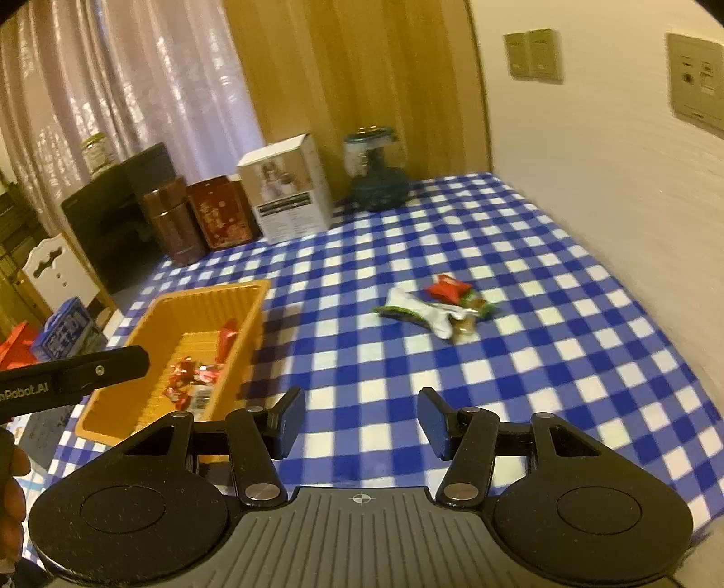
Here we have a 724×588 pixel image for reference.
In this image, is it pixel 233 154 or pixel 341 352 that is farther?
pixel 233 154

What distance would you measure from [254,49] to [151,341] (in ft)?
1.990

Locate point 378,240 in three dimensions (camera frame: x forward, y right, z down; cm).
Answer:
(58.4, 3.1, -12.7)

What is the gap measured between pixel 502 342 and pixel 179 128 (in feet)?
5.537

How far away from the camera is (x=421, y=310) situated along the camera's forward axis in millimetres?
388

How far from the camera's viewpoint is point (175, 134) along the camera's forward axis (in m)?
1.320

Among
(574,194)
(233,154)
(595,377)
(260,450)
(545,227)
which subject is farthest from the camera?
(233,154)

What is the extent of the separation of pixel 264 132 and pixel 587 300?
689 mm

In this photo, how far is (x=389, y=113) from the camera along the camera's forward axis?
64.4 cm

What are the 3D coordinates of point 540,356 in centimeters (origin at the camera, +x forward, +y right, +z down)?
(32.2, 19.0, 4.6)

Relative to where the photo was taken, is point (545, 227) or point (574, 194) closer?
point (574, 194)

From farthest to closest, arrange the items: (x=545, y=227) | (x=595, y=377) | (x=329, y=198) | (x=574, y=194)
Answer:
(x=329, y=198)
(x=545, y=227)
(x=574, y=194)
(x=595, y=377)

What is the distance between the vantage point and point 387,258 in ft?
1.749

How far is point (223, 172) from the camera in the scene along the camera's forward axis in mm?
1483

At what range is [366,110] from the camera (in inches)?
25.06

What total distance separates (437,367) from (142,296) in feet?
2.119

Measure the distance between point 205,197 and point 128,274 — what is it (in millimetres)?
520

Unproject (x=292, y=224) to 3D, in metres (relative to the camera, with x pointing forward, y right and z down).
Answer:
(0.648, -0.136, -0.177)

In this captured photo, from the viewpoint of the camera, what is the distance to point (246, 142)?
139.4 centimetres

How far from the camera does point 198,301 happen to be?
469 millimetres

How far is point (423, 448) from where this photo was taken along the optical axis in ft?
0.921

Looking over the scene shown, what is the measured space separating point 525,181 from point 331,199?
42.2 cm
